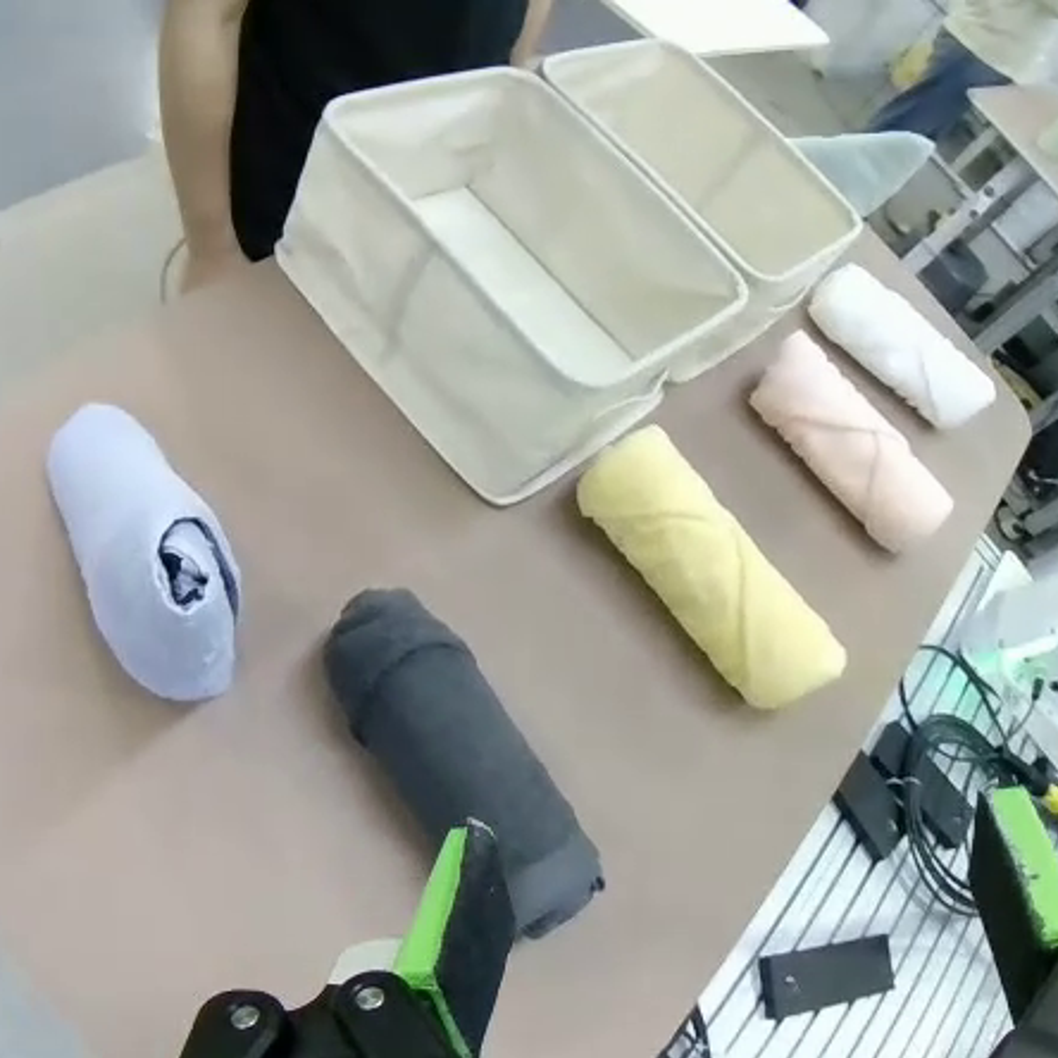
Pulling a string tight with the dark grey roll located at <425, 713> as the anchor and the yellow roll located at <642, 494> as the far end, which way does it stretch in the image, left or right?
Right.
If this photo were mirrored horizontally, which would appear on the left, the dark grey roll located at <425, 713> or the yellow roll located at <642, 494>?
The yellow roll.
Scanning the photo from top to bottom, do you reach the pink roll located at <818, 411> after the dark grey roll located at <425, 713>?
No.
If the photo is revealed on screen with a downward wipe, which of the dark grey roll located at <425, 713> or the yellow roll located at <642, 494> shows up first?
The yellow roll.
Suppose a sound pulse were emitted from the camera. Which would it hit sooner, the pink roll located at <818, 411> or the dark grey roll located at <425, 713>?
The dark grey roll.
